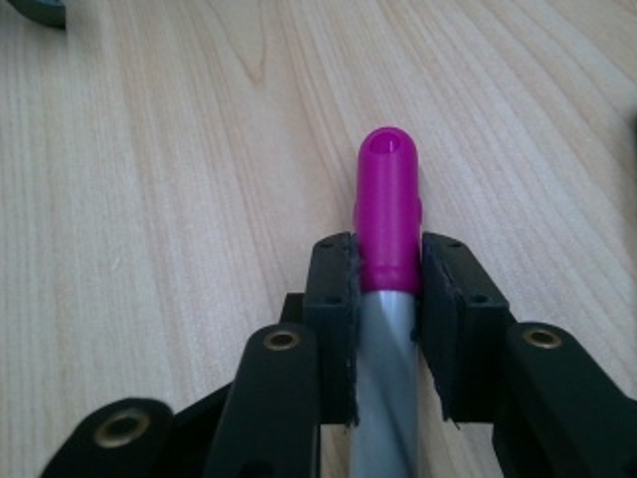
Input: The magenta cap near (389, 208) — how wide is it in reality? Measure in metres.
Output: 0.015 metres
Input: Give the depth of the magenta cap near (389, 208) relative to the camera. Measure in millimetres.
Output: 93 millimetres
